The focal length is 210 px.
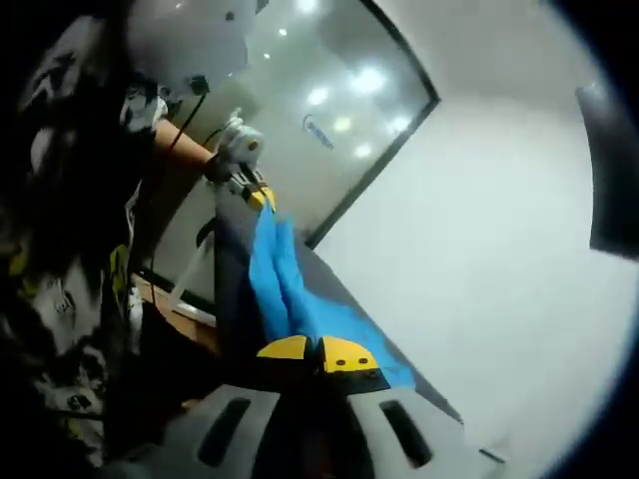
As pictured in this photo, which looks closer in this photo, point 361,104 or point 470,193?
point 470,193

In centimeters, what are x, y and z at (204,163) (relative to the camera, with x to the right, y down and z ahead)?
(-25.4, -16.7, 39.3)

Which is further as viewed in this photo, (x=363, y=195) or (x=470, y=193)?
(x=363, y=195)

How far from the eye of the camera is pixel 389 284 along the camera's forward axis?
877 mm

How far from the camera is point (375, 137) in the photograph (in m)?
1.209

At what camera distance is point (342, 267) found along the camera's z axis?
111.3cm

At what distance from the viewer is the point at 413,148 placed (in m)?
1.186

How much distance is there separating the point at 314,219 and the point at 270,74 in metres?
0.901

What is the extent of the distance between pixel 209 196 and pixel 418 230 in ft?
3.495

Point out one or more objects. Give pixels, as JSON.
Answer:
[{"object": "glass partition", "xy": [319, 121]}, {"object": "blue cloth", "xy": [290, 294]}]

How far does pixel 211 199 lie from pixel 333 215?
751mm

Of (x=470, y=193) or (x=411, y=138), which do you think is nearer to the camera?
(x=470, y=193)

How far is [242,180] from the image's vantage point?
14.05 inches

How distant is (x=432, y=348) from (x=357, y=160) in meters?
1.108

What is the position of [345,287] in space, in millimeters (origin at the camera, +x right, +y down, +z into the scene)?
(131, 241, 1006)

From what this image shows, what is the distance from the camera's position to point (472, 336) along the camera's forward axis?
53.0cm

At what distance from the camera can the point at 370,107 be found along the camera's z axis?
1094 millimetres

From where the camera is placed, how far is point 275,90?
0.854 metres
